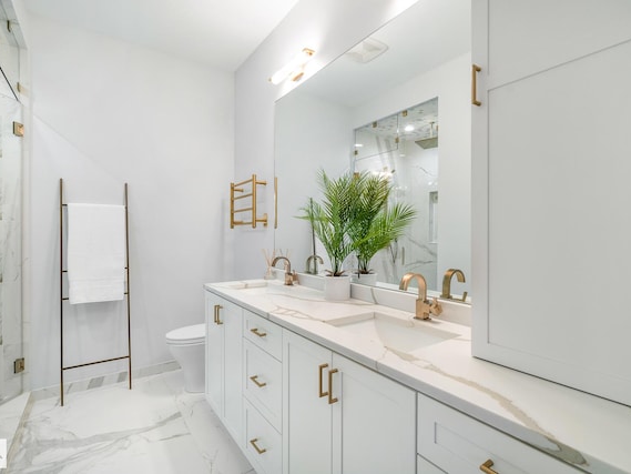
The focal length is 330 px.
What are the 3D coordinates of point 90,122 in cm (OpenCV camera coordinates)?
(-166, -84, 251)

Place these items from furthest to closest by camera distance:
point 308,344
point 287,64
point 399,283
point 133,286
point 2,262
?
point 133,286
point 287,64
point 2,262
point 399,283
point 308,344

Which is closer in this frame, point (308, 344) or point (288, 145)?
point (308, 344)

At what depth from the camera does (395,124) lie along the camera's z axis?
1553 mm

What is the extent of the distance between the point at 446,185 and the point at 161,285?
2407 millimetres

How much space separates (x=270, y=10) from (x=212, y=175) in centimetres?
138

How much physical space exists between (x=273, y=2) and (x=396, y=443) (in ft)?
8.33

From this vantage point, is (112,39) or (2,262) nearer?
(2,262)

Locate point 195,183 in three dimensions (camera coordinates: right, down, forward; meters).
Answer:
(-1.04, -0.47, 2.94)

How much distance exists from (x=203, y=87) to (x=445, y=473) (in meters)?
3.18

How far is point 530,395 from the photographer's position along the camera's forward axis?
690 mm

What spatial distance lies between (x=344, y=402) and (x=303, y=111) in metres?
1.80

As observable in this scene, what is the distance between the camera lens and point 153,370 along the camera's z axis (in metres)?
2.73

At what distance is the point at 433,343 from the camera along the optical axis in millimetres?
1185

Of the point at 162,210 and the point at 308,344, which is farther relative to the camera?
the point at 162,210

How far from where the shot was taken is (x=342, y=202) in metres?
1.75

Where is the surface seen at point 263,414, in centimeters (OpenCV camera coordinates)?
(-22, 76, 143)

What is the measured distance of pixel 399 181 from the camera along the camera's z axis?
60.3 inches

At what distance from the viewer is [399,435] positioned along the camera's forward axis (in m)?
0.80

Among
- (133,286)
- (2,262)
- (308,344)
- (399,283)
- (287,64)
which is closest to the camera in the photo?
(308,344)

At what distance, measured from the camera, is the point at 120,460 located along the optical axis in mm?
1709

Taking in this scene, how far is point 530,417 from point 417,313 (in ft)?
2.29

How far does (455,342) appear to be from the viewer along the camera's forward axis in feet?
3.40
